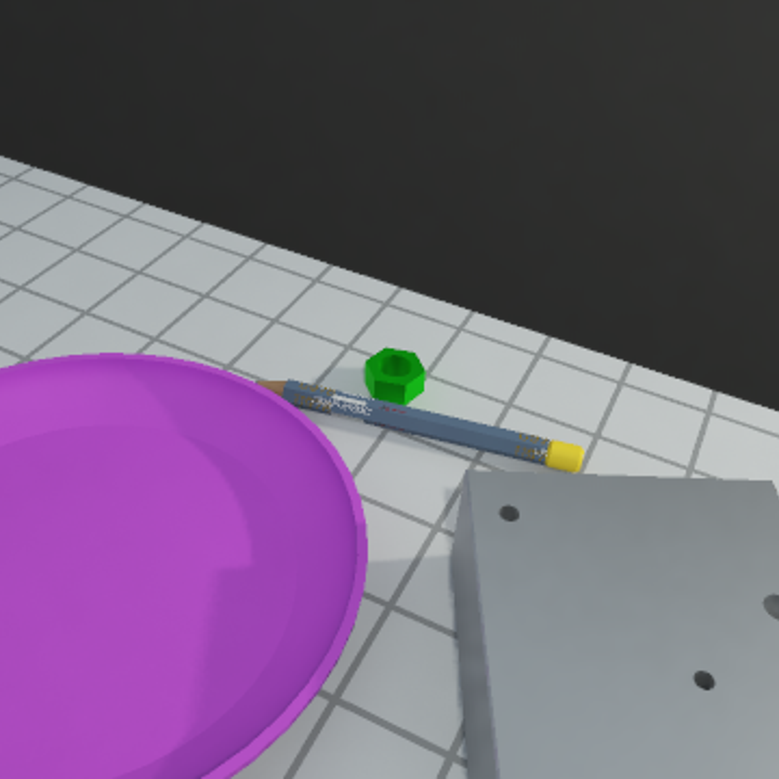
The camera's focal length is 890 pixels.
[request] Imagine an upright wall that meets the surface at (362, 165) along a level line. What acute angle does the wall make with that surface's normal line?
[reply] 90 deg
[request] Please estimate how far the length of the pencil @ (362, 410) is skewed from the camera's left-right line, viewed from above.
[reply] 15 deg
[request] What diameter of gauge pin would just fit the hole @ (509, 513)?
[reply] 5 millimetres
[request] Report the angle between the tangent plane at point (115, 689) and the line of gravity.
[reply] 90 deg
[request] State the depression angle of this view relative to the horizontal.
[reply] 41 deg
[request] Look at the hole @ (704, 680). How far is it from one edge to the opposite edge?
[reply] 4 millimetres
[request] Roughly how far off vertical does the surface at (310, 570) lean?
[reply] 66 deg
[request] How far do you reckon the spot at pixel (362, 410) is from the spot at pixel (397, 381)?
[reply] 14 millimetres
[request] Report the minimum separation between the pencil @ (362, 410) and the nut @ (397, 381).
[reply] 5 millimetres
